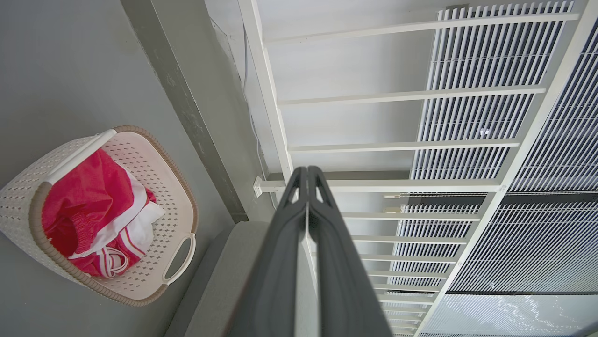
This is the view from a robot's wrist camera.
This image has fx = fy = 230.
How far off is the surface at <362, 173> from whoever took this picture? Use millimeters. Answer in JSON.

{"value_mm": 1176}

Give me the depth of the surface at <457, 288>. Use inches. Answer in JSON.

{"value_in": 58.1}

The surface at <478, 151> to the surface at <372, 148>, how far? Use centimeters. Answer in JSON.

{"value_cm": 42.0}

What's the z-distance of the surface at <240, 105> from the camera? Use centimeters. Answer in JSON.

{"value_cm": 90.1}

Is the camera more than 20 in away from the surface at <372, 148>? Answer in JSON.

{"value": true}

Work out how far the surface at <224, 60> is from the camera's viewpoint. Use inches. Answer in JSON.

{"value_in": 31.2}

